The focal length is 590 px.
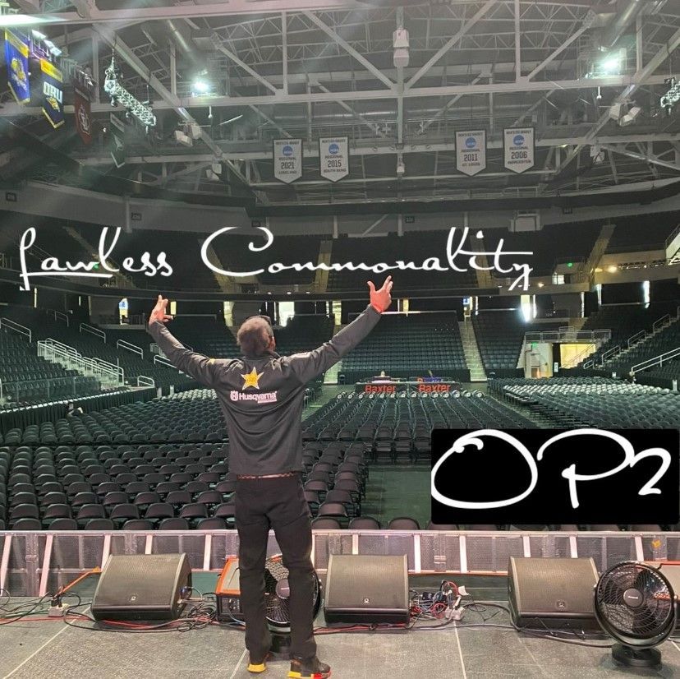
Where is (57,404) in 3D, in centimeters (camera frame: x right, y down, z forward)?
(-849, 193, 1780)

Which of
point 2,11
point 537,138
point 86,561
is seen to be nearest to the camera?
point 86,561

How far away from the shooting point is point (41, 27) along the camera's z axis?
1591 centimetres

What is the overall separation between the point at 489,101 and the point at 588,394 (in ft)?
40.5

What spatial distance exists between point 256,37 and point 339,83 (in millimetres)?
5305

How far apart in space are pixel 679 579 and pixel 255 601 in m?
2.46

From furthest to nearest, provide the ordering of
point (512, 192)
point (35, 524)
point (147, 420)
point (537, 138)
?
point (512, 192), point (537, 138), point (147, 420), point (35, 524)

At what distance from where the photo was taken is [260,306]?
4059 cm

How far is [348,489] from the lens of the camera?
7859 mm

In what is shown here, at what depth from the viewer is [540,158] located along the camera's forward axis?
32344mm

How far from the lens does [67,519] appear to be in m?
5.71

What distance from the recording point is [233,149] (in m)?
25.7

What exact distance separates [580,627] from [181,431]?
11.7 metres

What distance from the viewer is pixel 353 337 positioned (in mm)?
2854

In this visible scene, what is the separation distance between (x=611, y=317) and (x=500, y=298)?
711cm

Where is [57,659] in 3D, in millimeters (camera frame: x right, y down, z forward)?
(-1511, 1708, 3168)

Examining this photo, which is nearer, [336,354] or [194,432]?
[336,354]

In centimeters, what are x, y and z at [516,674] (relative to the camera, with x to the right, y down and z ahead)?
(88, 167, 295)

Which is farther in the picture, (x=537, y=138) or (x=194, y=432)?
(x=537, y=138)

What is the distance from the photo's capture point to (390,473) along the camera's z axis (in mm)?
11578

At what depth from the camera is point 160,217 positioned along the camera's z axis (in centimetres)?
3712

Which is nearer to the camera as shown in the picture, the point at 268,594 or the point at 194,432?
the point at 268,594

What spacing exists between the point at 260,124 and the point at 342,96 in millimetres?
8735
